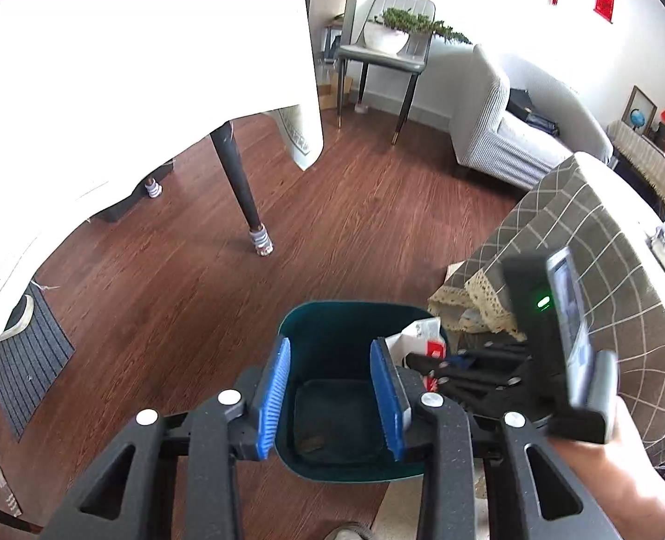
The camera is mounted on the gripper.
The camera is separated from the spot at column 555, row 369 by 102 mm.
Of the spot at column 349, row 511 and the spot at column 244, row 300, the more remote from the camera is the spot at column 244, row 300.
Looking at the spot at column 288, row 483 and the spot at column 299, row 232, the camera sits closer to the spot at column 288, row 483.
